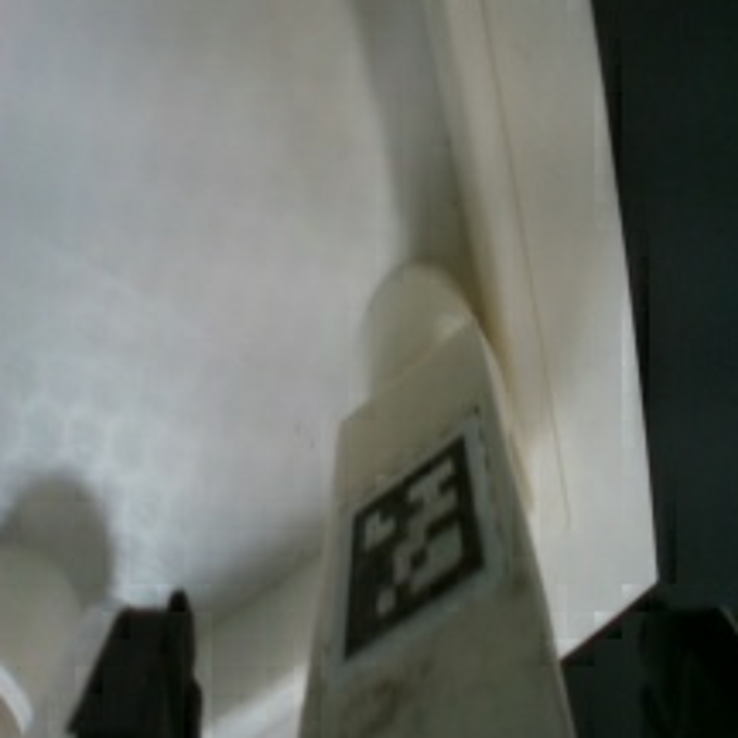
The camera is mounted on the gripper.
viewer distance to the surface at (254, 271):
0.135 meters
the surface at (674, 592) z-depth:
0.168 meters
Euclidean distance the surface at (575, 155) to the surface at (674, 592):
0.101 meters
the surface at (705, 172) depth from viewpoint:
0.144 meters
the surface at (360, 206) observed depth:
0.135 meters
